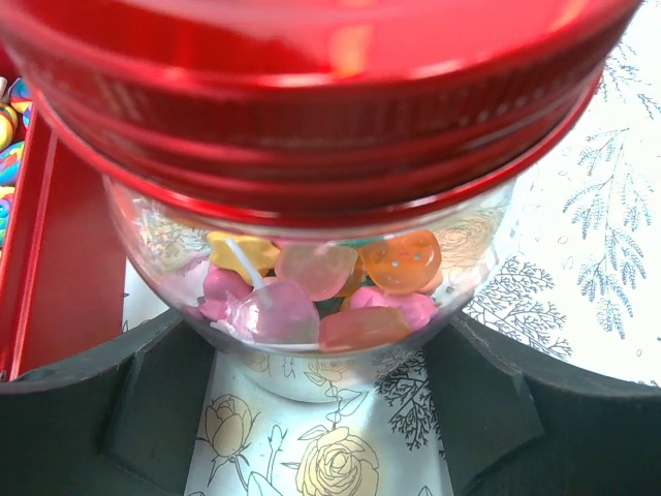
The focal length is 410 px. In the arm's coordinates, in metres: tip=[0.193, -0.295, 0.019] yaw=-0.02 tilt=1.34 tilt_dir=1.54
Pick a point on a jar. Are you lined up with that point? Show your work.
Jar: at (311, 162)
Where the gripper would land if lowered vertically: (318, 305)
Offset right in the picture ~ -0.001 m
Offset up in the picture ~ -0.021 m, after correcting for the viewing angle (in raw pixels, the point is above the landing spot)
Picture right, in the arm's axes = (cos(yaw), sin(yaw)) = (cos(-0.02), sin(-0.02)) = (1.000, -0.020)
Picture up, in the arm's axes = (-sin(yaw), cos(yaw)) = (0.020, 1.000)
Move = offset right * picture right + offset up * picture up = -0.001 * (1.000, -0.020) + (-0.021) * (0.020, 1.000) = (-0.001, -0.021) m
Target = tip + move = (0.193, -0.295) + (-0.001, -0.021) = (0.192, -0.316) m
Length of the move = sqrt((-0.001)**2 + (-0.021)**2) = 0.021 m
Lined up (within 0.02 m)? 0.021 >= 0.02, so no
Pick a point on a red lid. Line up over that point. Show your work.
Red lid: at (279, 111)
Where the gripper would land if lowered vertically: (318, 305)
Offset right in the picture ~ -0.005 m
Offset up in the picture ~ -0.019 m, after correcting for the viewing angle (in raw pixels, the point is above the landing spot)
Picture right, in the arm's axes = (cos(yaw), sin(yaw)) = (cos(-0.02), sin(-0.02)) = (1.000, -0.020)
Picture up, in the arm's axes = (-sin(yaw), cos(yaw)) = (0.020, 1.000)
Move = offset right * picture right + offset up * picture up = -0.005 * (1.000, -0.020) + (-0.019) * (0.020, 1.000) = (-0.005, -0.019) m
Target = tip + move = (0.193, -0.295) + (-0.005, -0.019) = (0.188, -0.314) m
Length of the move = sqrt((-0.005)**2 + (-0.019)**2) = 0.01965 m
Already lined up (within 0.02 m)? 0.01965 < 0.02, so yes
